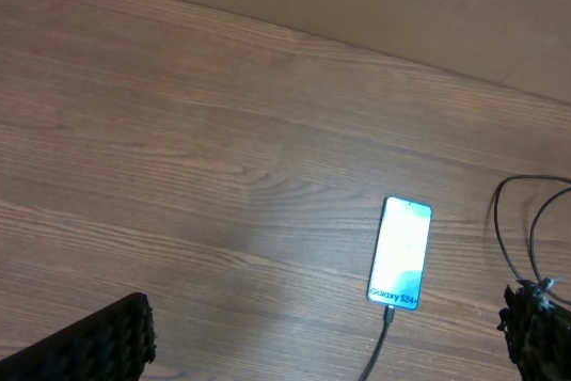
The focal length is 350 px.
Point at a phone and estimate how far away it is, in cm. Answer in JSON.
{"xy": [396, 280], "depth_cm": 50.4}
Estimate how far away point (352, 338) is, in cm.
48.4
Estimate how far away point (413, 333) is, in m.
0.497
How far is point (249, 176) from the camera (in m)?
0.515
